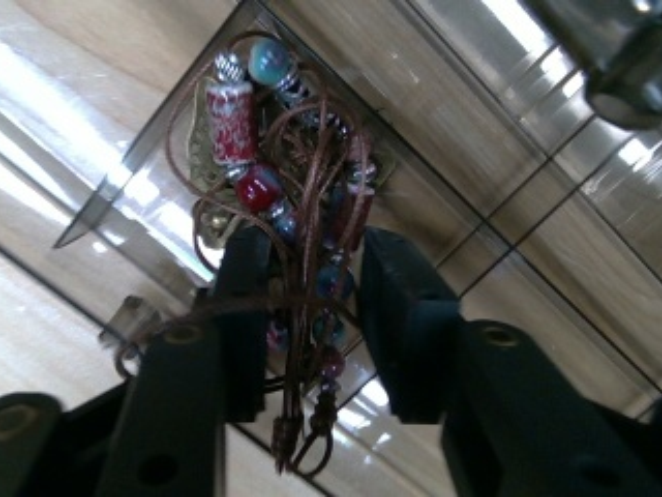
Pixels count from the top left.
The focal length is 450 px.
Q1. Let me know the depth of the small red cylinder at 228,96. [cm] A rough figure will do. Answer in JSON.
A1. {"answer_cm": 9}

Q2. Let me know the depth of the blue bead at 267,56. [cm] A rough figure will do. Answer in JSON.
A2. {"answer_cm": 9}

